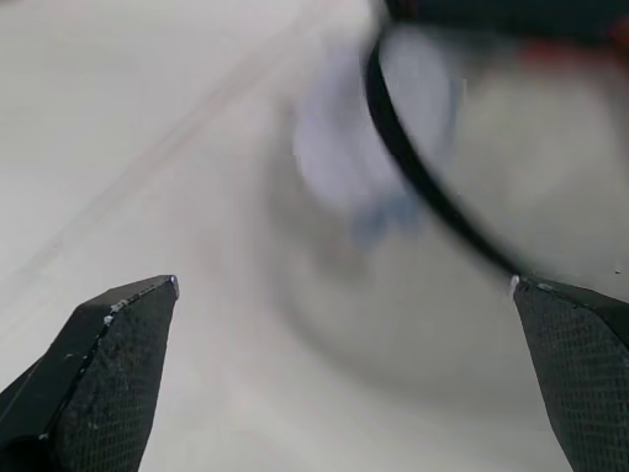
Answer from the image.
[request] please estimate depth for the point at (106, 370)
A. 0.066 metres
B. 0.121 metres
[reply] A
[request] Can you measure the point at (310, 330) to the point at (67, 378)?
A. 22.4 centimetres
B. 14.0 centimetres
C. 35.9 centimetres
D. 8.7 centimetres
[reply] B
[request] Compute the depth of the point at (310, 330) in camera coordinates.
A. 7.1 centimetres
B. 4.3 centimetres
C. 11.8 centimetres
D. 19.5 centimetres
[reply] D
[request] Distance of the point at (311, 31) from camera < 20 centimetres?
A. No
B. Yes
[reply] A
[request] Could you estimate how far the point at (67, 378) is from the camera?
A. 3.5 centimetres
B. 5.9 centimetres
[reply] B
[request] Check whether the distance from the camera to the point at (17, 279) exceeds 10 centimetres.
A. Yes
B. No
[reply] A
